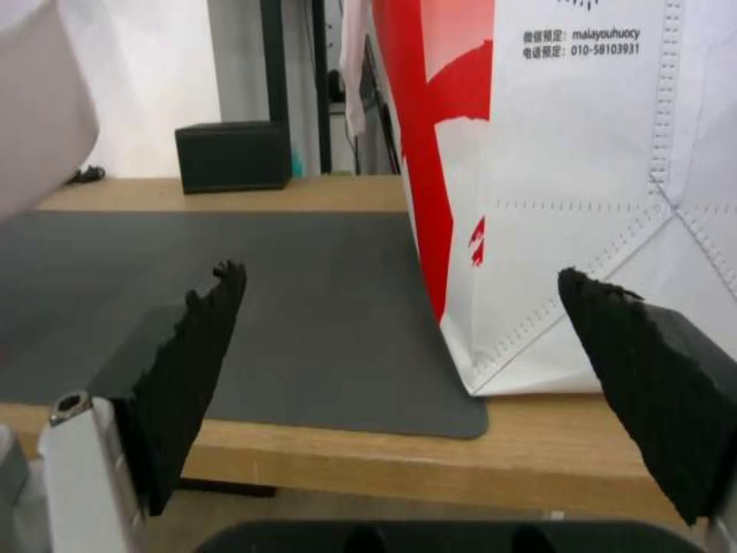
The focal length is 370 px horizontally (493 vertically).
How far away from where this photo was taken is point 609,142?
22.6cm

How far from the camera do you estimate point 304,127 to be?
139.2cm

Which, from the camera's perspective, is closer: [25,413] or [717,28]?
[717,28]

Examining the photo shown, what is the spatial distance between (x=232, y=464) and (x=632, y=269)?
0.299 m

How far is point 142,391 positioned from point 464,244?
0.210 metres

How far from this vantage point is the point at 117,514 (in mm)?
62

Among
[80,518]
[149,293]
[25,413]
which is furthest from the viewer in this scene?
[149,293]

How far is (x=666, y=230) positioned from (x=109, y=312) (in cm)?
50.7

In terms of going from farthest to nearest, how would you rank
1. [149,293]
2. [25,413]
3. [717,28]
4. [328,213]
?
[328,213] > [149,293] > [25,413] > [717,28]

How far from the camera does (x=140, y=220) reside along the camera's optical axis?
636 millimetres

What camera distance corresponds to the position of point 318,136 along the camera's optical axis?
154.5 cm

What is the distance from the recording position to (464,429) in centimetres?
27.1

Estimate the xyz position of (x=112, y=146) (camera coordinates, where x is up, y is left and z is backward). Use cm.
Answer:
(24.7, 64.9, -92.9)

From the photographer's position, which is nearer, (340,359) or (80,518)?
(80,518)

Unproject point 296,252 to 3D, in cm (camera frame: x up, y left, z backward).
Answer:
(2.6, 10.2, -52.2)

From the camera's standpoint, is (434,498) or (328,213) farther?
(328,213)

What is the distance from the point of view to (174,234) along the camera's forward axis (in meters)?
0.580

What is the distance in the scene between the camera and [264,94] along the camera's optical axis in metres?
1.102

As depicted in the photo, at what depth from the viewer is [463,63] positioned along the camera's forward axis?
9.00 inches

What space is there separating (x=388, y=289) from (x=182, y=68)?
73.2 cm

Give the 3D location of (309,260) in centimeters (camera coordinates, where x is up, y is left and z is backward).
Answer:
(1.6, 8.2, -50.3)

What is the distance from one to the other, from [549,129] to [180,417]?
0.229 metres

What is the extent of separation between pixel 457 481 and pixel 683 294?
177mm
